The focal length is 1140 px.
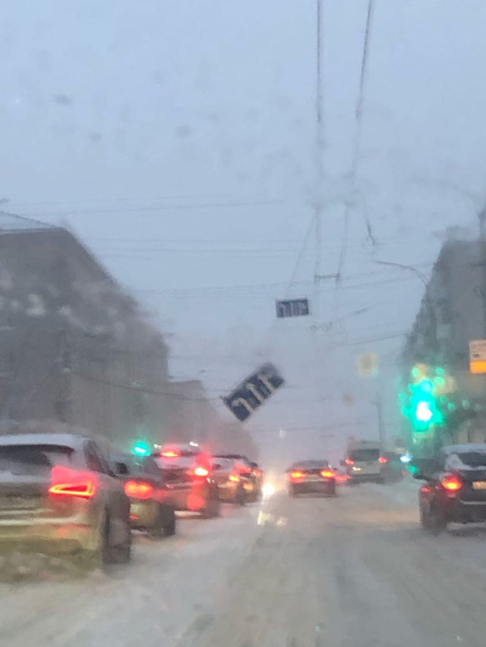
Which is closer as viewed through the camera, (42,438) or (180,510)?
(42,438)

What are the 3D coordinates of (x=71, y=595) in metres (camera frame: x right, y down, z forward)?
(-1.82, 2.89, 12.11)

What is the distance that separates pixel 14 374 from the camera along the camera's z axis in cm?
6353

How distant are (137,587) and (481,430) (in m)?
48.2

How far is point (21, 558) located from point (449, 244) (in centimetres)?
6029

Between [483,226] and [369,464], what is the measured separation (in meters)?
18.7

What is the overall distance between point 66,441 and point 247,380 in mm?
24259

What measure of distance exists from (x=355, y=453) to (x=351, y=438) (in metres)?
4.04

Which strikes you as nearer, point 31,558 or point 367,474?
point 31,558

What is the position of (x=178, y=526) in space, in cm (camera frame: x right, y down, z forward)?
(-134, 422, 2361)

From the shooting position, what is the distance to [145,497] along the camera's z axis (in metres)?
19.4

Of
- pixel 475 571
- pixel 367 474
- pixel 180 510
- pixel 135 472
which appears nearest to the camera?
pixel 475 571

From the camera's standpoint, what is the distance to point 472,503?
63.8ft

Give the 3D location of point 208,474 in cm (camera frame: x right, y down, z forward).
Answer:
(-83, 360, 2717)

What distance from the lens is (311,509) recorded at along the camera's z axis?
31.3 m

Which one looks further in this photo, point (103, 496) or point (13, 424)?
point (13, 424)

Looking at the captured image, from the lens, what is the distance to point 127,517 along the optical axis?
1583cm

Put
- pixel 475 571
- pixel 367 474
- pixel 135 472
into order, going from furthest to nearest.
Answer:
1. pixel 367 474
2. pixel 135 472
3. pixel 475 571

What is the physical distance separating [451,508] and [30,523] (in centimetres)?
860

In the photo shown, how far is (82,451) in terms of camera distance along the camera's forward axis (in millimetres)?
14348

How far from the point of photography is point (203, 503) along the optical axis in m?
26.8

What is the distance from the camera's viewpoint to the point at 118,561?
15.5 meters

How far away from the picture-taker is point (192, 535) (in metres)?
20.9
